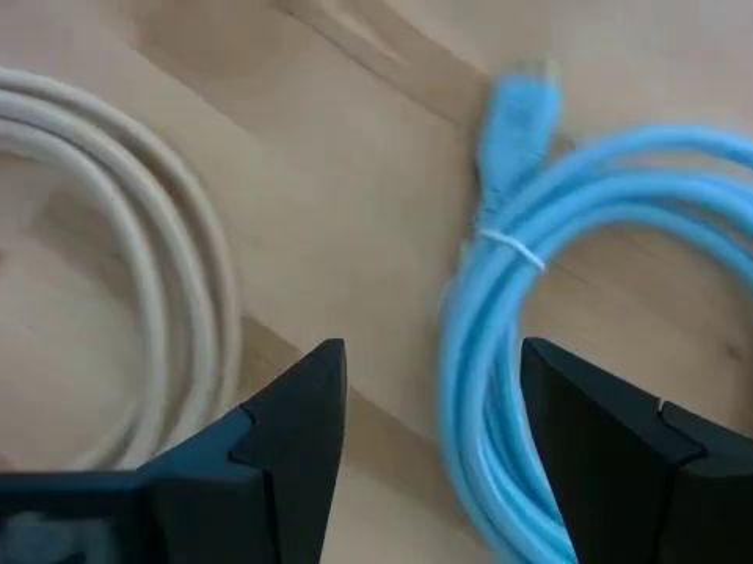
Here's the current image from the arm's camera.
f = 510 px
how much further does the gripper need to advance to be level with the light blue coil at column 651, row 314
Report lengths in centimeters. About 4.4 cm along the axis.
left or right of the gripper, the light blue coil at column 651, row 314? Pretty sure it's right.
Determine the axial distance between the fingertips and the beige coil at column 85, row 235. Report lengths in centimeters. Approx. 4.8 cm.
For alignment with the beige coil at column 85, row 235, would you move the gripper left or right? Left, that's it.
